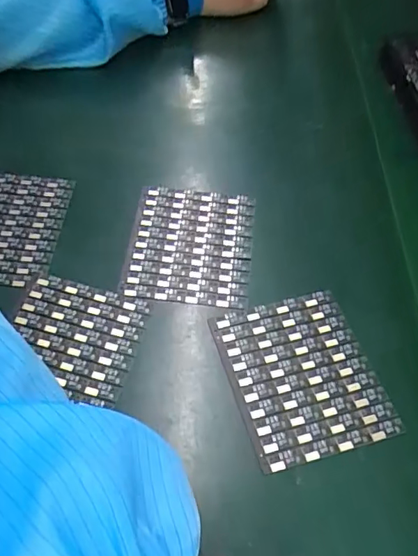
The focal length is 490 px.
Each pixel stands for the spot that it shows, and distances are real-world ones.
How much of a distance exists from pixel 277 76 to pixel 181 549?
0.478m

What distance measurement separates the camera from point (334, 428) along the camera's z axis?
276 millimetres

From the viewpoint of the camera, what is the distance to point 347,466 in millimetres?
263

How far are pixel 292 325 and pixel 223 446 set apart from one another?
0.090 meters

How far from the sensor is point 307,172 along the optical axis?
46.8 centimetres

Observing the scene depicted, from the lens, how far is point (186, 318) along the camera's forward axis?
314mm

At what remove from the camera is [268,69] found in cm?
53.2

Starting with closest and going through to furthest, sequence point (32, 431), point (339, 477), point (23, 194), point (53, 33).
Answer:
point (32, 431) < point (339, 477) < point (23, 194) < point (53, 33)

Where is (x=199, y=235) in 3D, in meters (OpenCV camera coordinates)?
(-0.007, -0.030, 0.357)

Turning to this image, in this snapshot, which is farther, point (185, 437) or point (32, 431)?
point (185, 437)

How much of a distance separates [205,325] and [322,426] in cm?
9.3

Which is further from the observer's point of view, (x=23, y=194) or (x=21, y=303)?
(x=23, y=194)

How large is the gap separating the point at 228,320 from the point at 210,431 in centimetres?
7.3

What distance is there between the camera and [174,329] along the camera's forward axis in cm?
30.8

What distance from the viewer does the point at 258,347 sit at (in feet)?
0.997

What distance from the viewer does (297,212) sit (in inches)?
18.81

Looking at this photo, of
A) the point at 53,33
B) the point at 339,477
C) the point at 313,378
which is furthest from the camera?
the point at 53,33

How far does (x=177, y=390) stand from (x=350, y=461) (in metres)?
0.103

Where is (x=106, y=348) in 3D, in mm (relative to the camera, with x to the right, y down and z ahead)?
(-63, 44, 298)

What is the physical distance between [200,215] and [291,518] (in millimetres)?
214

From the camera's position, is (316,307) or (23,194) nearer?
(316,307)

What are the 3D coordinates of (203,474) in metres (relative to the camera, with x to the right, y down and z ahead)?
(-0.003, 0.105, 0.258)

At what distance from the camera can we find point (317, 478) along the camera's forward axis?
259 mm
